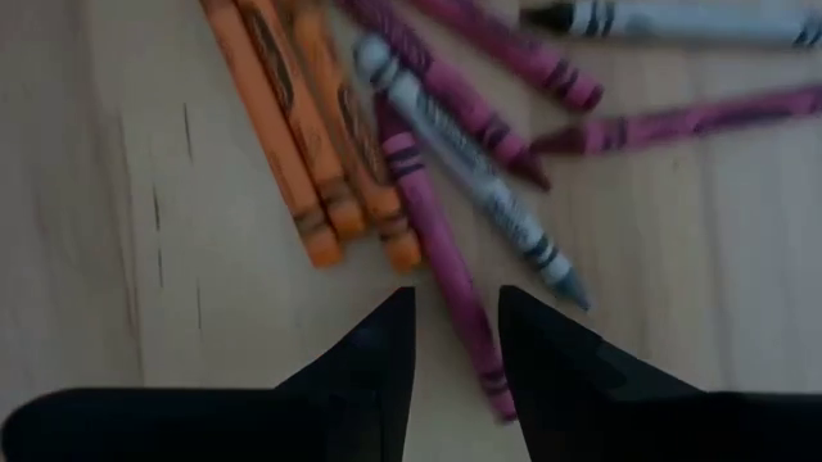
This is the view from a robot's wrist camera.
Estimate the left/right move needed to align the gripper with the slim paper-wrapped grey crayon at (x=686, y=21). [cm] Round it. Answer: About 6 cm right, I think.
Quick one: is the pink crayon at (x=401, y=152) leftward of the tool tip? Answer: Yes
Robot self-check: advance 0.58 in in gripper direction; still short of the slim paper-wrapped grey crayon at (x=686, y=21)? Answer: Yes
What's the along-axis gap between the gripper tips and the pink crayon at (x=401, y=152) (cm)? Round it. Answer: Close to 1 cm.
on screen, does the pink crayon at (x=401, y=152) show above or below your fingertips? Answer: The pink crayon at (x=401, y=152) appears above the fingertips in the image.
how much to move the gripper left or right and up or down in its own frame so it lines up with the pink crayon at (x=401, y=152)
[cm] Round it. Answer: It's 1 cm left and 4 cm up in the gripper's frame.
